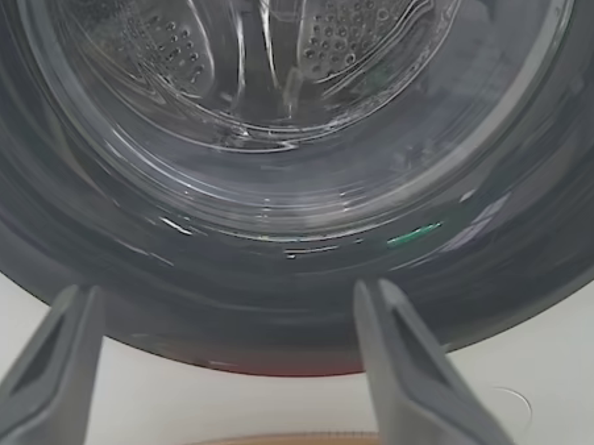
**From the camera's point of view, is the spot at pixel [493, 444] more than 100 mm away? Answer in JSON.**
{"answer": false}

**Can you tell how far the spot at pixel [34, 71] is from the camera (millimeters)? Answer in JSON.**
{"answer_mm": 341}

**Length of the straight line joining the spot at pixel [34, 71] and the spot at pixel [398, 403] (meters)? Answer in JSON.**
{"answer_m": 0.322}

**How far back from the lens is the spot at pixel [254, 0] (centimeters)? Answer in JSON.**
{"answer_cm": 37.3}

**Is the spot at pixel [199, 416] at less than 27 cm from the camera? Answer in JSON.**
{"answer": false}

